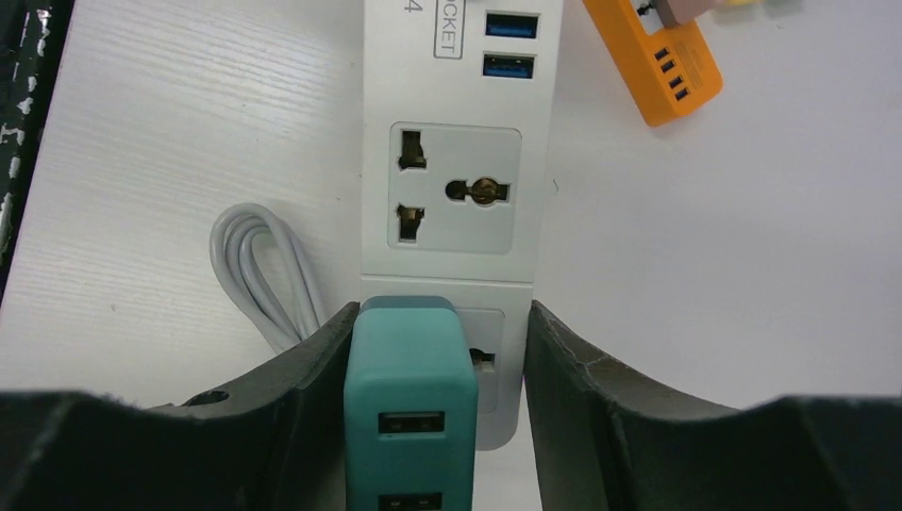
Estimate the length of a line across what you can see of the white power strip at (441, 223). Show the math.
True size ~ 4.6 cm
Edges: (363, 222), (540, 225)
Apparent size = sqrt((540 - 363)**2 + (225 - 222)**2) = 177 px
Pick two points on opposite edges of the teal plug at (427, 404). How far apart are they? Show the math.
True size ~ 2.6 cm
Edges: (344, 404), (477, 404)
Apparent size = 477 - 344 = 133 px
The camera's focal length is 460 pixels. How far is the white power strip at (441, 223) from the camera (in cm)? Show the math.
Depth = focal length * true size / apparent size = 460 * 4.6 / 177 = 12.0 cm
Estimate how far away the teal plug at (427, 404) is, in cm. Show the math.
Depth = focal length * true size / apparent size = 460 * 2.6 / 133 = 9.0 cm
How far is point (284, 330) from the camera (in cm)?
28.5
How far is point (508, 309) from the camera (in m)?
0.13
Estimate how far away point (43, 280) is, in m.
0.25
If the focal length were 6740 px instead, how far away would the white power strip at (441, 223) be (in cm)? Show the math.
Depth = focal length * true size / apparent size = 6740 * 4.6 / 177 = 175.2 cm
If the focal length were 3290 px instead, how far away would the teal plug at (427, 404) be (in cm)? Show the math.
Depth = focal length * true size / apparent size = 3290 * 2.6 / 133 = 64.3 cm
